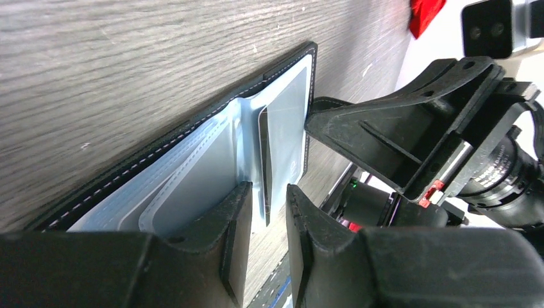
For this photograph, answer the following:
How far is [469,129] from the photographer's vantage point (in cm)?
17.8

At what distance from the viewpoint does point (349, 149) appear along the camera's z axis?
18.6cm

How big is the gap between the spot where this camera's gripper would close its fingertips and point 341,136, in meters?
0.066

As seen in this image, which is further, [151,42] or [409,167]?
[409,167]

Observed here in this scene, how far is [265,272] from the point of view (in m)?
0.248

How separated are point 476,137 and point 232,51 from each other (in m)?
0.162

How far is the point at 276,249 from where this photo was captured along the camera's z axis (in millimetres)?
255

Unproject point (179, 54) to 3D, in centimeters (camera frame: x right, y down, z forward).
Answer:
(-2.9, -3.2, 8.8)

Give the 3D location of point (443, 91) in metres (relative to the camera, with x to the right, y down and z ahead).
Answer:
(0.107, -0.040, 0.171)

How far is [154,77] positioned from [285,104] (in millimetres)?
82

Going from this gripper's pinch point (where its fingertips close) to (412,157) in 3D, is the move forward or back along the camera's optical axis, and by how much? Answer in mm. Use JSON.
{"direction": "forward", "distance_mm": 31}

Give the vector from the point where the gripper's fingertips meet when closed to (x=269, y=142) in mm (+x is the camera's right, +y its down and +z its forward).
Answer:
(1, -25, 3)

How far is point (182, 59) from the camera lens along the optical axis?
9.0 centimetres

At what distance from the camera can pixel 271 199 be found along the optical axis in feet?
0.598

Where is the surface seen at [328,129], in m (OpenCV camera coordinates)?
(0.037, -0.017, 0.181)

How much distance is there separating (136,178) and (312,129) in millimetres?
119

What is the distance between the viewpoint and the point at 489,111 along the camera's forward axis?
6.89 inches

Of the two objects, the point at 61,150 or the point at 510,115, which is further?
the point at 510,115

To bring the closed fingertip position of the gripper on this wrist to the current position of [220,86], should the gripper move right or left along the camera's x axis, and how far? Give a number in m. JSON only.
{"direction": "left", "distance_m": 0.018}

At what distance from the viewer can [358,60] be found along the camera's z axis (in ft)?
0.863

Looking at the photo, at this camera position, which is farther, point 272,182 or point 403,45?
point 403,45

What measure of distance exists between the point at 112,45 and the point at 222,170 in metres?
0.071

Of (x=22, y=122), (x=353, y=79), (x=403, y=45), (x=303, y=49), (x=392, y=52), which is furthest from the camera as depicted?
(x=403, y=45)

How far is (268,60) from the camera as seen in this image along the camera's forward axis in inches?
5.22

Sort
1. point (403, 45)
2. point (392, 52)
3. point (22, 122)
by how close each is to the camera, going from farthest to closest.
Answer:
point (403, 45), point (392, 52), point (22, 122)

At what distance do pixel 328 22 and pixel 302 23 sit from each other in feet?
0.117

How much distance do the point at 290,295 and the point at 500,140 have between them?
0.942 ft
